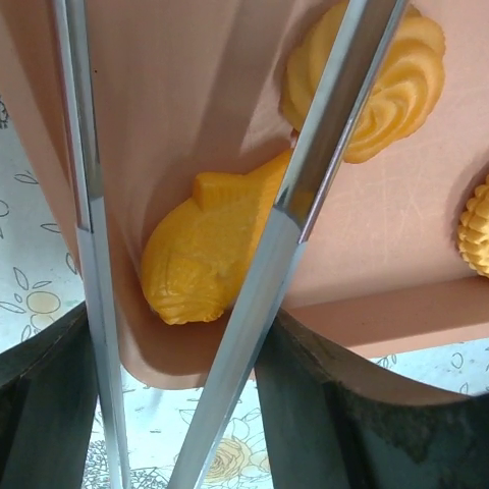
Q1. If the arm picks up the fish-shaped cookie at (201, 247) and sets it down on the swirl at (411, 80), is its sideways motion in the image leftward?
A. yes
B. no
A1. B

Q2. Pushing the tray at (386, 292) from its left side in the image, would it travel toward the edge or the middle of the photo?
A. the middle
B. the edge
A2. B

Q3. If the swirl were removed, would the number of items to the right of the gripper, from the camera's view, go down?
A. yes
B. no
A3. A

